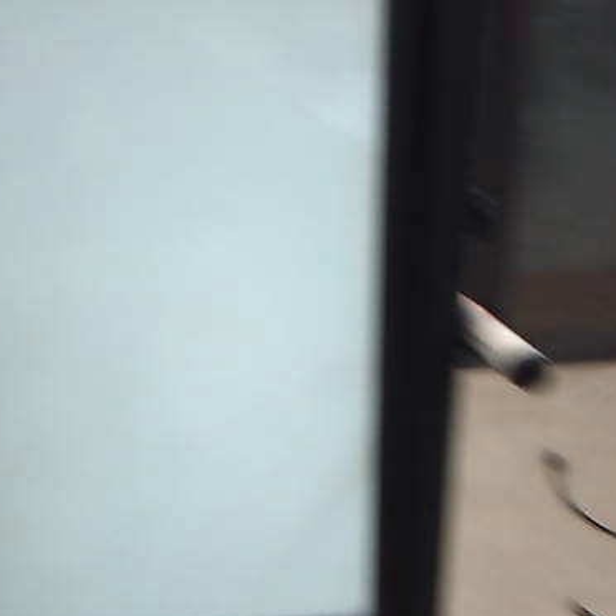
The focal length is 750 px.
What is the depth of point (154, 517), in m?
0.382
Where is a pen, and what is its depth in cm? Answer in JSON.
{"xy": [497, 343], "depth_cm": 30.4}
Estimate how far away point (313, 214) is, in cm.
31.4
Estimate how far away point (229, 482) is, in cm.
37.4
